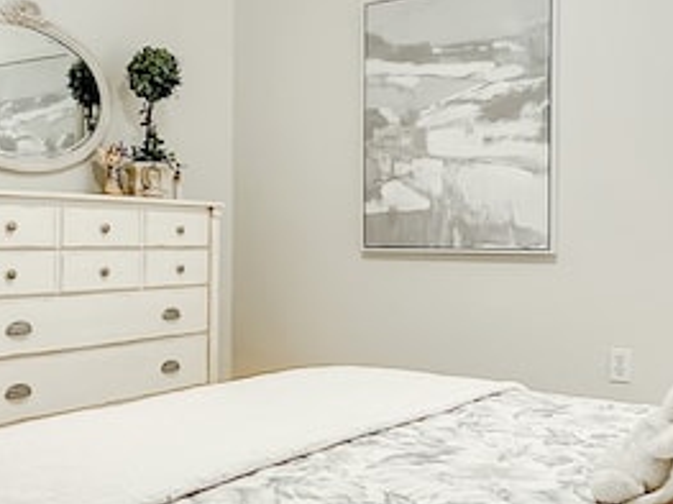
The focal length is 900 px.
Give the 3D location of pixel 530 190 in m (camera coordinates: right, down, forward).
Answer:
(0.70, -0.23, 3.42)

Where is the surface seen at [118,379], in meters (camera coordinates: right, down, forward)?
(-0.77, 0.45, 3.13)

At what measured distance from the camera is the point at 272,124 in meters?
4.10

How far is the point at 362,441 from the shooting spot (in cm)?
161

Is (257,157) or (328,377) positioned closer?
(328,377)

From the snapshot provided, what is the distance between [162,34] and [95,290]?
1456 millimetres

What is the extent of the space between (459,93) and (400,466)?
2.36m

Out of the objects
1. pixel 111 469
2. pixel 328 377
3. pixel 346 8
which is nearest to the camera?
pixel 111 469

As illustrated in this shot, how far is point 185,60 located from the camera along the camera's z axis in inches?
160

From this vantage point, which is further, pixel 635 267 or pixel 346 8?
pixel 346 8

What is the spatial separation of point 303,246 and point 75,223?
1.30m

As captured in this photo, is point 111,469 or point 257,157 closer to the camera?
point 111,469

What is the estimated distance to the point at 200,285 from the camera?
11.6ft

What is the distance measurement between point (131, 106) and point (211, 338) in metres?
1.07

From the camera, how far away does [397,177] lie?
372 centimetres

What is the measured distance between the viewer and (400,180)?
3.71 m

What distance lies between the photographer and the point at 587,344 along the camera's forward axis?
11.0 ft

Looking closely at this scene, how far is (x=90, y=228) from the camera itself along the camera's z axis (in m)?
3.00

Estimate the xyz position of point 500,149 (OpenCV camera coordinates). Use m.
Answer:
(0.60, -0.39, 3.48)

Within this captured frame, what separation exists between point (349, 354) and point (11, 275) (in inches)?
63.6

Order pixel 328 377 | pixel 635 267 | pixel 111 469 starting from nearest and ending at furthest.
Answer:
pixel 111 469 < pixel 328 377 < pixel 635 267

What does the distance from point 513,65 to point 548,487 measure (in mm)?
2346

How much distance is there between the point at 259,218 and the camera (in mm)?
4157
